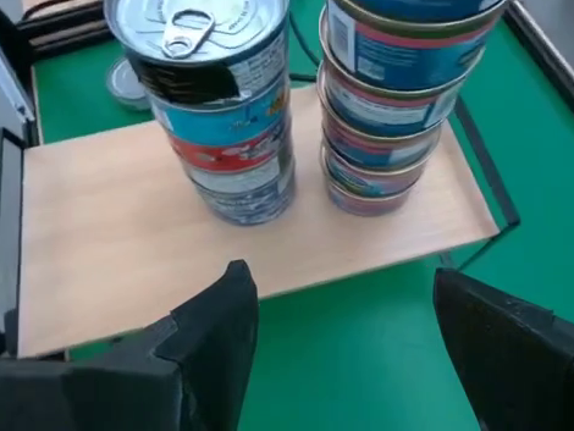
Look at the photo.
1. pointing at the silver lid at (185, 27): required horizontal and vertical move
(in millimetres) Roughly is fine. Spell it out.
Left seventy millimetres, then up seventy-two millimetres.
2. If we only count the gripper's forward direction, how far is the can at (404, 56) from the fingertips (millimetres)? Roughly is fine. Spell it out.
Eighty-eight millimetres.
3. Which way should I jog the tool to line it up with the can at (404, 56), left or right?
Right.
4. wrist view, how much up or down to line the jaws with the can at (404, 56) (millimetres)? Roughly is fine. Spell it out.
Up fifty-nine millimetres.
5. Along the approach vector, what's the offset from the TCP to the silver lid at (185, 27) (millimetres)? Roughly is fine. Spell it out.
One hundred two millimetres.
